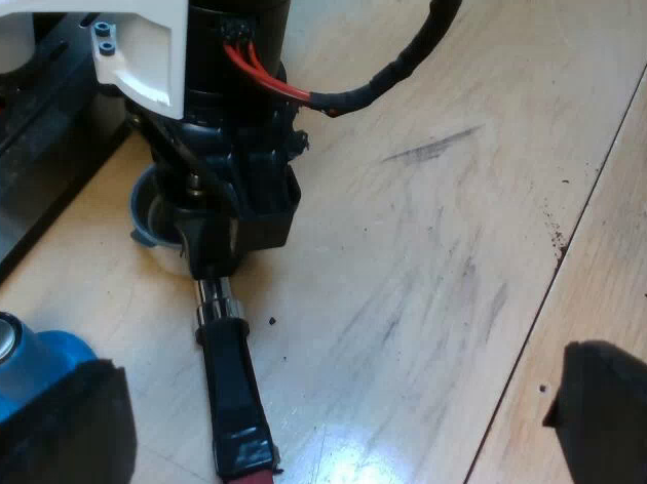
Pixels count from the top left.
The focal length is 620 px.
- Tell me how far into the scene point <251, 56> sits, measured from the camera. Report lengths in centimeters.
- Approximately 20.6 cm
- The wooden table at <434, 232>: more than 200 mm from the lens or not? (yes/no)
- Yes
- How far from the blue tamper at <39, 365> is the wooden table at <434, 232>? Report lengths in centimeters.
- Approximately 20.9 cm
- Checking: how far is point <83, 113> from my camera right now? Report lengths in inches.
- Approximately 12.4 in
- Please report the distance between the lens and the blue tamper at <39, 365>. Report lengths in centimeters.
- Approximately 25.8 cm
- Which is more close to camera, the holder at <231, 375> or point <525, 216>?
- The holder at <231, 375>
